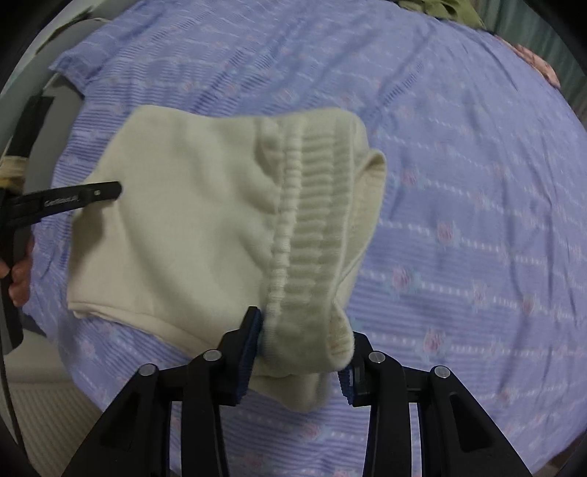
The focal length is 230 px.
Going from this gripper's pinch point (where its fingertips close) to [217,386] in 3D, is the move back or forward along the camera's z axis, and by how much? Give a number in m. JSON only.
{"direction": "back", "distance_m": 0.064}

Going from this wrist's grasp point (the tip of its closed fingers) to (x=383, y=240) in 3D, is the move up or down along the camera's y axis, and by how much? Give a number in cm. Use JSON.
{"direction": "up", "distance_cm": 4.6}

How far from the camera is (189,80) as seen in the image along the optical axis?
9.37 inches

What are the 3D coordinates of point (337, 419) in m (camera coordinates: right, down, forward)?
(0.034, 0.141, 0.150)

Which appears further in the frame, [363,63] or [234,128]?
[363,63]

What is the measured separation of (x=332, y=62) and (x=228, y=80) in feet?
0.511

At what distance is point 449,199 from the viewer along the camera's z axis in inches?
7.13

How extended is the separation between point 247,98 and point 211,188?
173 mm

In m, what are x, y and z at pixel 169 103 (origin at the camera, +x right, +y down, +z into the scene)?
(-0.189, -0.220, 0.240)

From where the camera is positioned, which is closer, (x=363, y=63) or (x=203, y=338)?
(x=203, y=338)

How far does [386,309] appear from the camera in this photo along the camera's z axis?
16.8 cm

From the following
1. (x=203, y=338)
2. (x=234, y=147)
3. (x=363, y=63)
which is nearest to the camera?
(x=203, y=338)

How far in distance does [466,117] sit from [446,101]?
0.034 metres

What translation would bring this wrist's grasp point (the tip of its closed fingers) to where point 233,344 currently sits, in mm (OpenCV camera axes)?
(-28, 2, -44)

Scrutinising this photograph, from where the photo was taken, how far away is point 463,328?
0.154m

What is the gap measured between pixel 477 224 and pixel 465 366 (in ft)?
0.457

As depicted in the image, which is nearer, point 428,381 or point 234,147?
point 428,381

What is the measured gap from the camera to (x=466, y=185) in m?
0.182

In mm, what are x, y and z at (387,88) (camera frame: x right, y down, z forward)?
(118, -213, 220)

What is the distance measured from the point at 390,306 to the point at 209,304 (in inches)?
5.43

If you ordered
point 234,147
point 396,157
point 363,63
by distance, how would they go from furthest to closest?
point 363,63
point 396,157
point 234,147

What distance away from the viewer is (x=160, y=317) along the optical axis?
0.521 feet

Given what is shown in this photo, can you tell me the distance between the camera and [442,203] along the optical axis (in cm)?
18.2

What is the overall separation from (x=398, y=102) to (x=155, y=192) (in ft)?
0.955

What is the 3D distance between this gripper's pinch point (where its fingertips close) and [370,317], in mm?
72

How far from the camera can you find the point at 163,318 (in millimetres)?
158

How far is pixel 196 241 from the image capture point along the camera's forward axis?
159 millimetres
